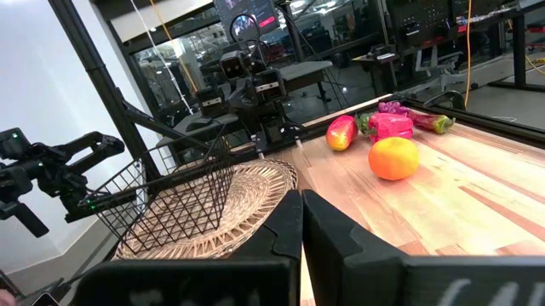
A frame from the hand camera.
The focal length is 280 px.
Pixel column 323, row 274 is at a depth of 7.4 centimetres.
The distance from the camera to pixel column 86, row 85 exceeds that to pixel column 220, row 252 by 246.2 centimetres.
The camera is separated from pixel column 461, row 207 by 34.1 centimetres.
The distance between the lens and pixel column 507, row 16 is 217.6 centimetres.
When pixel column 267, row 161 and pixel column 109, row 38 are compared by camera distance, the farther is pixel column 109, row 38.
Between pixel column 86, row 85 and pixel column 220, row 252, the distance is 324.1 centimetres.
